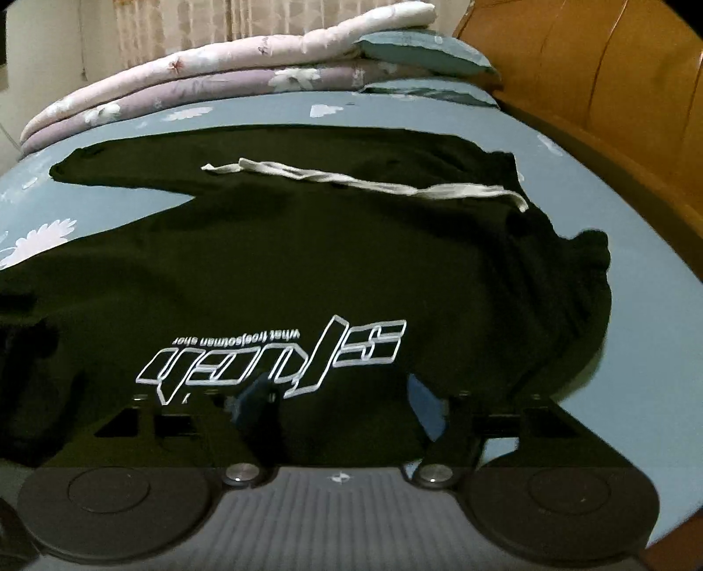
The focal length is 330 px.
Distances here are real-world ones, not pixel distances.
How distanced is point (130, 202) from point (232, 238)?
20.4 centimetres

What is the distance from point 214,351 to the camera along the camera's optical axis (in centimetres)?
17.5

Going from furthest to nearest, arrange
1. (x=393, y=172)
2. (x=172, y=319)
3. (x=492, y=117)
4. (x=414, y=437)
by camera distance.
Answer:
(x=492, y=117)
(x=393, y=172)
(x=172, y=319)
(x=414, y=437)

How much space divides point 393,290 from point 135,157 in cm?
50.9

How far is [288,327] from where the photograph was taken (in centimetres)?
18.7

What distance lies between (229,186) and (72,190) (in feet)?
1.22

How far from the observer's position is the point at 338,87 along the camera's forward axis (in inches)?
34.08

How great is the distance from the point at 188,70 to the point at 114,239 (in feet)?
3.15

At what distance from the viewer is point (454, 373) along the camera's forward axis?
0.16 meters

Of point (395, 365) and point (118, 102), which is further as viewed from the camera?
point (118, 102)

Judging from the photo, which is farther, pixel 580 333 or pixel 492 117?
pixel 492 117

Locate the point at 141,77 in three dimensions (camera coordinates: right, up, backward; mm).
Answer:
(-720, 810, -800)

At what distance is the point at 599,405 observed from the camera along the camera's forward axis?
0.14 metres

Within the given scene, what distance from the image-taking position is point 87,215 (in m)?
0.32

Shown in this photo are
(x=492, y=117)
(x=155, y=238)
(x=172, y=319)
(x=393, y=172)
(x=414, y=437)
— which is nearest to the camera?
(x=414, y=437)

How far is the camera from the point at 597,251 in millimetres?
172

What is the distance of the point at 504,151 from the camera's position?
0.47m

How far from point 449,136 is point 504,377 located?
1.127 ft

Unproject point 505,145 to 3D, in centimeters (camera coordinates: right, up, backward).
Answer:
(29.8, 28.5, -49.2)

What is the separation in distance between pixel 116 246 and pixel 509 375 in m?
0.32

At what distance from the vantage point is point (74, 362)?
16.0 centimetres

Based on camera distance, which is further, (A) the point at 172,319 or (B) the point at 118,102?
(B) the point at 118,102

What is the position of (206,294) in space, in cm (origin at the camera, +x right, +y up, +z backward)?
(-9.0, 0.5, -20.6)
